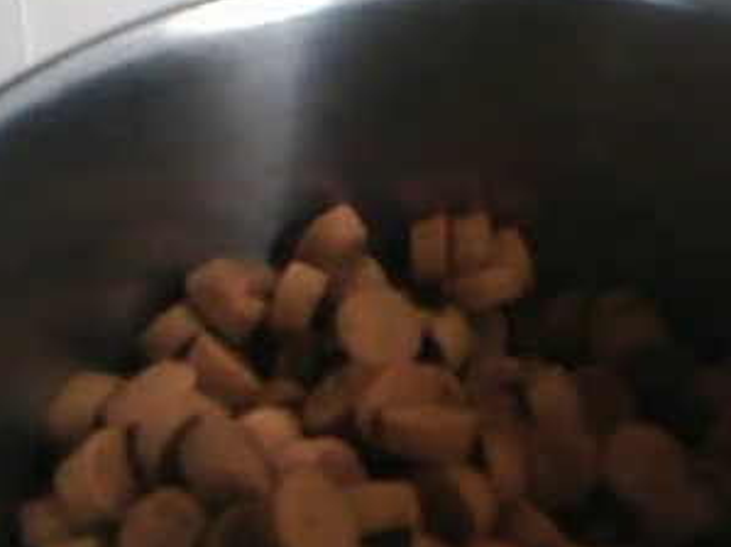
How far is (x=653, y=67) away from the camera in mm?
109

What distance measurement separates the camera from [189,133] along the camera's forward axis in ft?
0.358

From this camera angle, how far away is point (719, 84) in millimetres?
107

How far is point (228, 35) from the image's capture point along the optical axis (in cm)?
10.7

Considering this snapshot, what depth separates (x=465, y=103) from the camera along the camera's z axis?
0.380 feet

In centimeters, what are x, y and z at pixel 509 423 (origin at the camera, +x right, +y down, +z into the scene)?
(1.2, 1.3, 10.4)

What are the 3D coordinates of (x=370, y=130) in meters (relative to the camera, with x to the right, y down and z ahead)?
(0.000, -0.014, 0.117)

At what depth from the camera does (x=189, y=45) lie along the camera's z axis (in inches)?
4.16

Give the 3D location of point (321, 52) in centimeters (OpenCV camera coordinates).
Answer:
(-0.4, -2.1, 11.1)

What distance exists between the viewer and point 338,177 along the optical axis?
118mm

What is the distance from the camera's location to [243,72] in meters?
0.109

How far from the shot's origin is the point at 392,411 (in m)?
0.101
